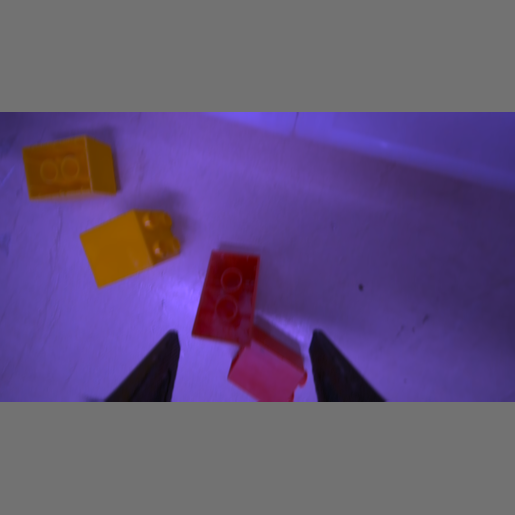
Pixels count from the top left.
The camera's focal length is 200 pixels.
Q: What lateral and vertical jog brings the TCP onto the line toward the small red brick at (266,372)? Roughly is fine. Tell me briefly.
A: The move is 15 millimeters right and 43 millimeters down.
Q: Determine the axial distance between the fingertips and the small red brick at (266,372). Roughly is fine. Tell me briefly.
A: 13 millimeters along the approach axis.
